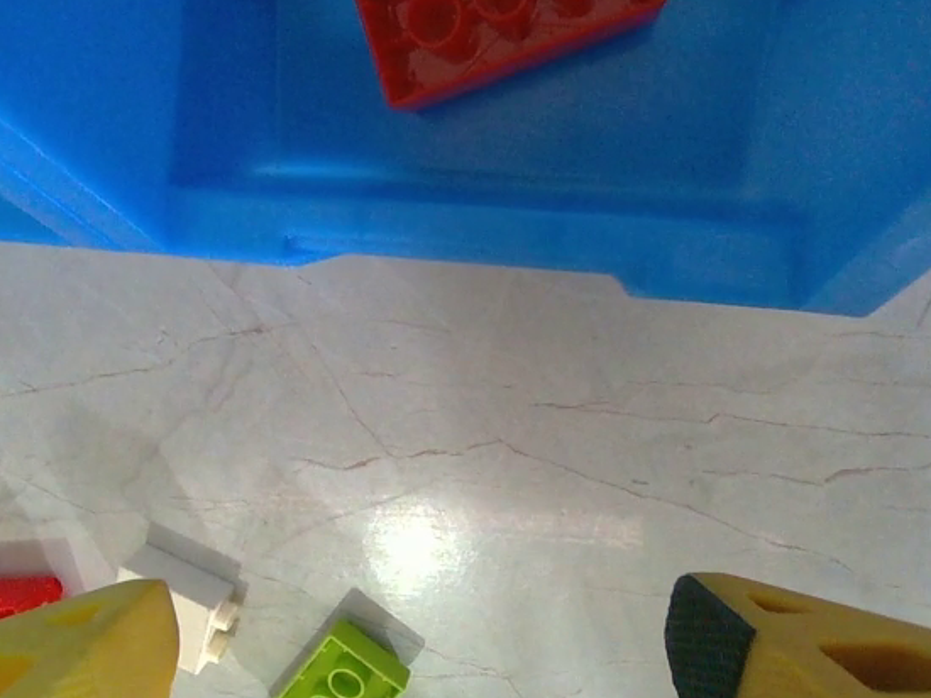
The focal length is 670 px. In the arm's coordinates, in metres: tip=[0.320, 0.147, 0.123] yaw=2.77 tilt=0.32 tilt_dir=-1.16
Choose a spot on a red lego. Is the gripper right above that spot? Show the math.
Red lego: at (503, 12)
Where the gripper would land: (505, 396)
Gap right in the image: about 0.000 m
Gap up in the image: about 0.099 m
Image right, in the arm's axes = (cos(yaw), sin(yaw)) = (cos(2.77), sin(2.77)) = (-0.932, 0.363)
Image up, in the arm's axes = (-sin(yaw), cos(yaw)) = (-0.363, -0.932)
Move = gap right * image right + gap up * image up = 0.000 * (-0.932, 0.363) + 0.099 * (-0.363, -0.932) = (-0.036, -0.092) m
Target = tip + move = (0.320, 0.147) + (-0.036, -0.092) = (0.284, 0.055) m
Distance to move = sqrt((-0.036)^2 + (-0.092)^2) = 0.099 m
Lined up (within 0.02 m)? 0.099 >= 0.02, so no
